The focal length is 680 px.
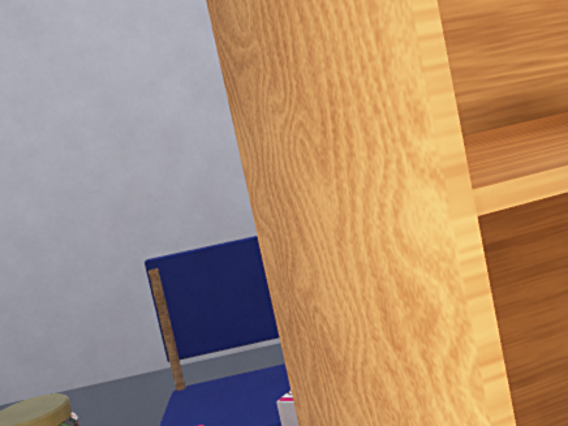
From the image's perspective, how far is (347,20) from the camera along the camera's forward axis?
0.814 ft

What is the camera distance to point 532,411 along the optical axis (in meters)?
0.556

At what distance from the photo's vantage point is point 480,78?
52.8cm

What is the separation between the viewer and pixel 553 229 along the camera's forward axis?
0.553m

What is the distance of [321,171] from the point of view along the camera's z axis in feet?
1.041

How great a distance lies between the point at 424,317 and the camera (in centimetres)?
24.5

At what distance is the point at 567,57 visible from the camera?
0.549 m

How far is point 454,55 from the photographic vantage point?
1.708 ft

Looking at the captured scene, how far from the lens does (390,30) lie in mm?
218
